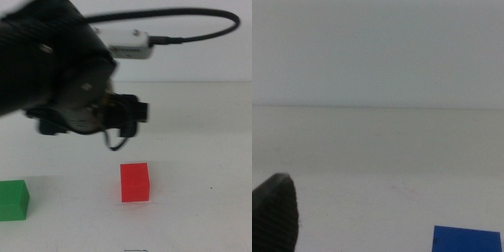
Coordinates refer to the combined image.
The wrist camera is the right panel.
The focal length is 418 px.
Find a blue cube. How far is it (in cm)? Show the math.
Pixel: (468, 241)
Edge pixels: (433, 241), (500, 241)
Apparent span = 500 − 433 = 67 px
True span ≈ 5.2 cm
Depth = focal length × true span / apparent span = 418 × 5.2 / 67 = 32.4 cm
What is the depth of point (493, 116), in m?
0.639
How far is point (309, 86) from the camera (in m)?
0.665
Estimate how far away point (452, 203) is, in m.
0.433
